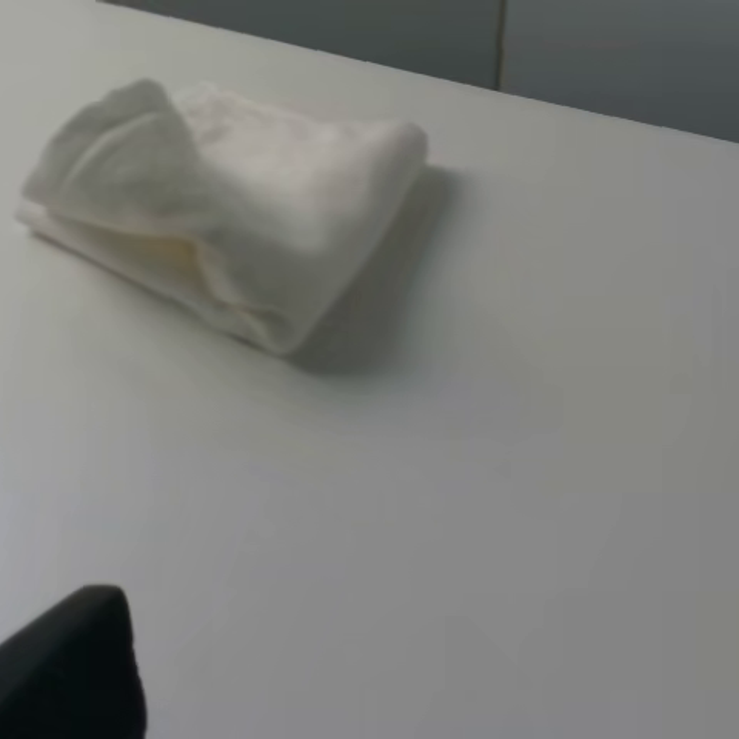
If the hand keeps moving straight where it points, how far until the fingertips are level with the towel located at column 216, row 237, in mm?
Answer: 339 mm
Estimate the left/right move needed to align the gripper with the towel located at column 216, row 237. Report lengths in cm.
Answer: left 11.1 cm
